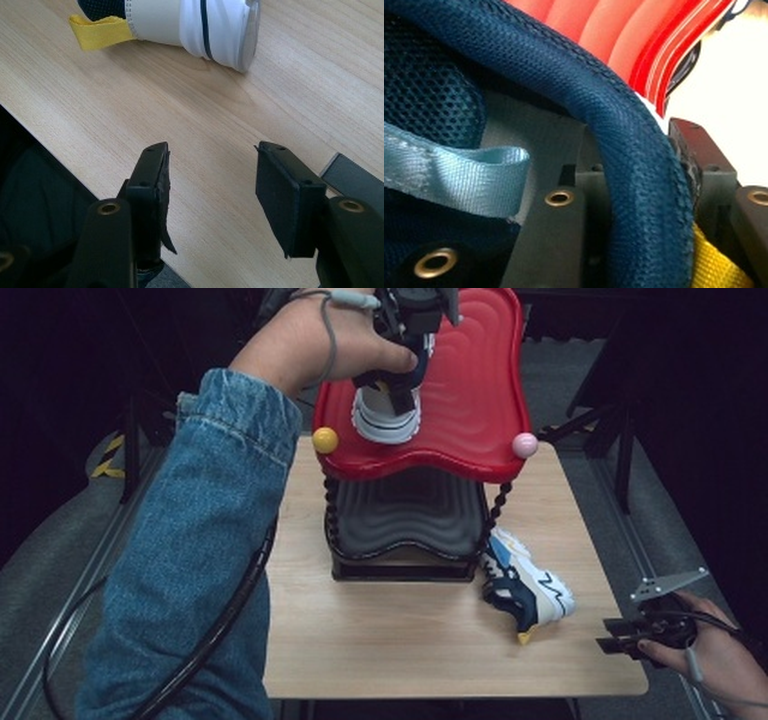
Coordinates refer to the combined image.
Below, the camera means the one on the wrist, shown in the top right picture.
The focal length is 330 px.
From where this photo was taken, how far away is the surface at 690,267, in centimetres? About 7.0 cm
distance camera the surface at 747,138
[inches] About 17.7 in
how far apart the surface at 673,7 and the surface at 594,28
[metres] About 0.044 m
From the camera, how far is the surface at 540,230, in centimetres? About 6.9 cm
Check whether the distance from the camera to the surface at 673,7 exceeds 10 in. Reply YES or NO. NO
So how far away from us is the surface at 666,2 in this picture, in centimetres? About 17.3 cm
